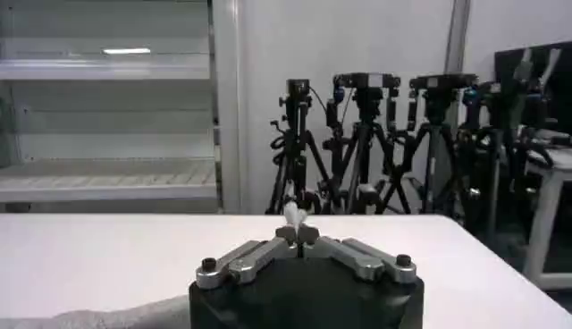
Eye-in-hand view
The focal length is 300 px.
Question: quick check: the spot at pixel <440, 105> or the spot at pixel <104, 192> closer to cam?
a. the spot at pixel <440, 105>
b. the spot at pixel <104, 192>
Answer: b

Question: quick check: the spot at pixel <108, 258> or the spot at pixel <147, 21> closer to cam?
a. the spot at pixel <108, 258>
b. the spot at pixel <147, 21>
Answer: a

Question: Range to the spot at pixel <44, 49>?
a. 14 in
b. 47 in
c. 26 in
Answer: b

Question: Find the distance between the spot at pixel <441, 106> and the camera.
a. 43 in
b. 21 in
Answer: a

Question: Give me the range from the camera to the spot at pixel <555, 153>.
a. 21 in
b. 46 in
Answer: b

